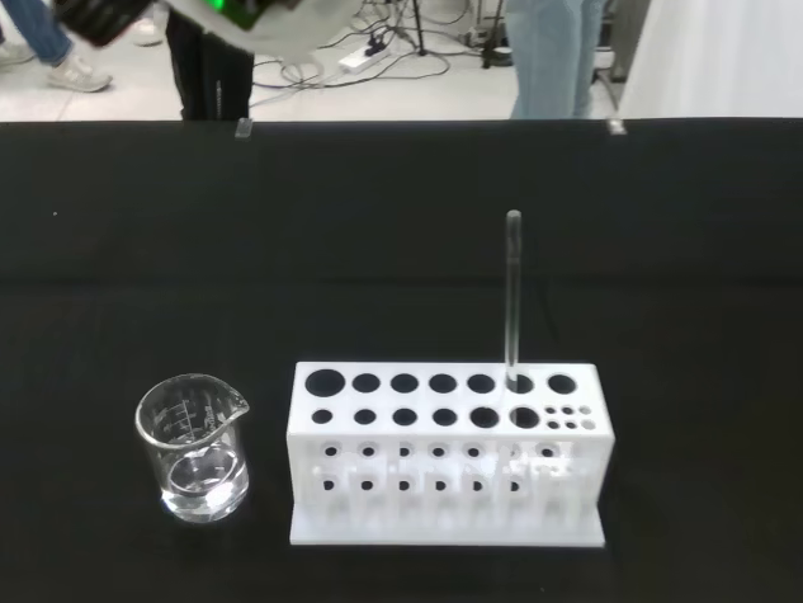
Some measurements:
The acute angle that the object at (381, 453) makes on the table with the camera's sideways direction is 0 degrees.
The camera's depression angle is 41 degrees.
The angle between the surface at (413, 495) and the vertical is 2 degrees.
